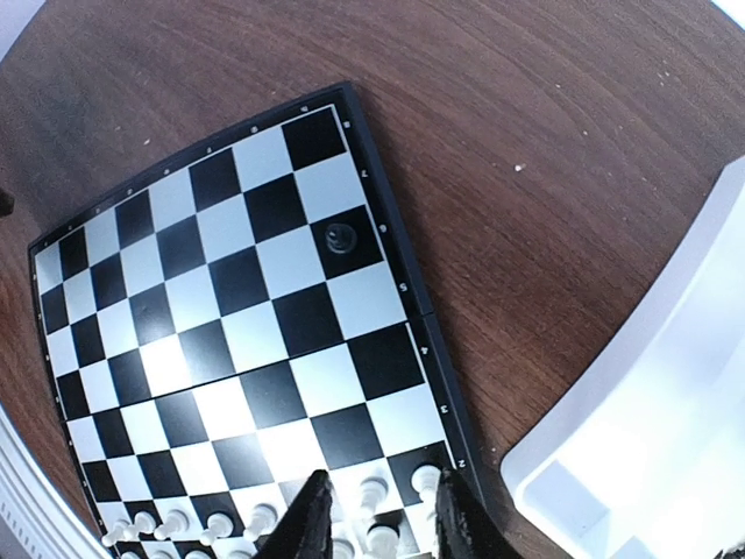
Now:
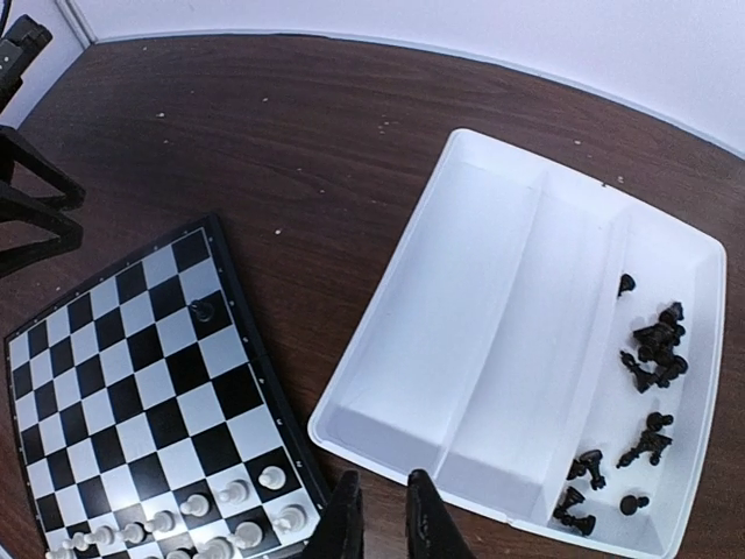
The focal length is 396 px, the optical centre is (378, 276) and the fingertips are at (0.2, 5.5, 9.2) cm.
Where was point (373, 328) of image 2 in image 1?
[618, 368]
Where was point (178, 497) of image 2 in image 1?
[286, 491]
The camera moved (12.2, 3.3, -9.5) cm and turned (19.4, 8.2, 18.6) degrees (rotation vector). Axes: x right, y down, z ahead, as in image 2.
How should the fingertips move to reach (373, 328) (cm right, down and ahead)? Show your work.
Same point in image 1: (618, 368)
Lens distortion: too large to triangulate
Estimated depth ≈ 27.0 cm
Right of the camera = (x - centre x) · depth / focal length = (373 - 378) · 27.0 / 396 = -0.3 cm
Down from the camera = (y - centre y) · depth / focal length = (328 - 276) · 27.0 / 396 = 3.5 cm
From the fingertips = (right, down, depth) - fingertips = (-0.3, 3.5, 27.0) - (0.2, 5.5, 9.2) = (-0.5, -2.0, 17.8) cm
Between the fingers? no
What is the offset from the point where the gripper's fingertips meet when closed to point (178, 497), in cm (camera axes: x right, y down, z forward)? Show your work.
Same point in image 1: (286, 491)
Lens distortion: large, but it has little effect on this depth
Without the rotation = (286, 491) rotated by (-19.4, -8.2, -18.6) degrees = (313, 767)
Shift in y = 767 - 497 = 270 px
Pixels from centre = 767 - 276 = 491 px
Depth = (focal length · move down - pixels from centre · move ahead) / shift = (396 · 3.3 - 491 · (-9.5)) / 270 = (1306.8 - (-4664.5)) / 270 = 5971.3 / 270 = 22.1 cm
Right of the camera ≈ -13.9 cm
Down from the camera ≈ 15.4 cm
From the fingertips = (right, down, depth) - fingertips = (-13.9, 15.4, 22.1) - (0.2, 5.5, 9.2) = (-14.1, 9.9, 12.9) cm
Between the fingers? no
